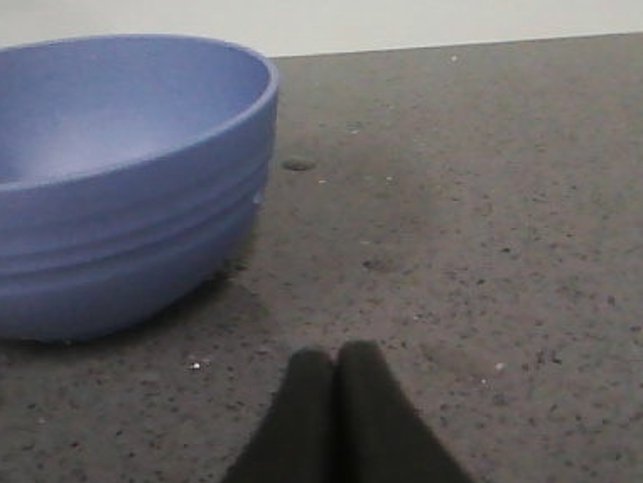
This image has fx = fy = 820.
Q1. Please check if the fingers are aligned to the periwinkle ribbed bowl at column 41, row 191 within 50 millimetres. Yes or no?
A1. no

